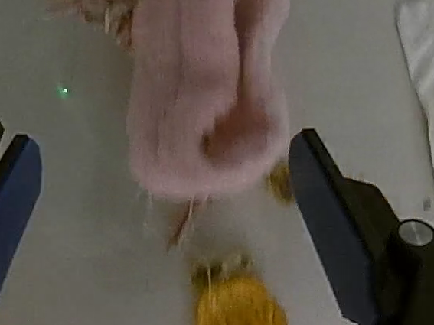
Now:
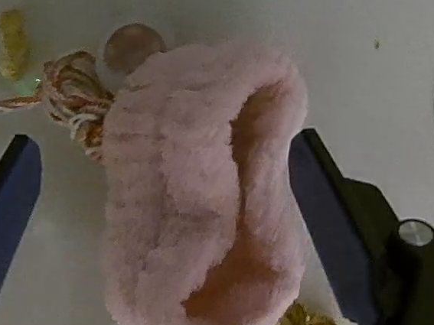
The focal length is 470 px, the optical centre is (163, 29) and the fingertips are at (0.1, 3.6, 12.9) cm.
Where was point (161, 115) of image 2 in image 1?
[179, 0]
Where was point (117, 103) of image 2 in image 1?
[142, 1]
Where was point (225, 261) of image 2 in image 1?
[228, 115]
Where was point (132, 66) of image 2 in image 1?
out of view
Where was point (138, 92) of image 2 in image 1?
out of view
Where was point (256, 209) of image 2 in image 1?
[251, 74]
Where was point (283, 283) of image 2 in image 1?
[275, 130]
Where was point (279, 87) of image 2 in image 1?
out of view
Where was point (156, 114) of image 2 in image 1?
[175, 0]
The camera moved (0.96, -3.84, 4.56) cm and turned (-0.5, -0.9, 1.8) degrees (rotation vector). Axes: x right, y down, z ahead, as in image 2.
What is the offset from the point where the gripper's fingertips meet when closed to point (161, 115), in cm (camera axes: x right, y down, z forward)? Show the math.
Same point in image 1: (179, 0)
Lens distortion: small
Without the rotation = (179, 0) rotated by (0.5, 0.9, -1.8) degrees = (185, -5)
Parallax in y = -5 - 115 = -120 px
Pixels from centre = -5 - 29 = -34 px
Depth = (focal length * move down - pixels from centre * move ahead) / parallax = (470 * (-3.84) - (-34) * 4.56) / (-120) = (-1804.8 - (-155.04)) / (-120) = -1649.76 / (-120) = 13.7 cm
Right of the camera = (x - centre x) * depth / focal length = (161 - 163) * 13.7 / 470 = -0.1 cm
Down from the camera = (y - centre y) * depth / focal length = (115 - 29) * 13.7 / 470 = 2.5 cm
From the fingertips = (right, down, depth) - fingertips = (-0.1, 2.5, 13.7) - (0.1, 3.6, 12.9) = (-0.2, -1.1, 0.8) cm
Between the fingers? maybe
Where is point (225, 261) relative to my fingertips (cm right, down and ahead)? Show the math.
Same point in image 1: (228, 115)
Lens distortion: too large to triangulate
Depth: about 12.3 cm
Right of the camera: about 1.8 cm
Down from the camera: about 6.7 cm
From the fingertips = (right, down, depth) - fingertips = (1.8, 6.7, 12.3) - (0.1, 3.6, 12.9) = (1.7, 3.1, -0.6) cm
Between the fingers? no
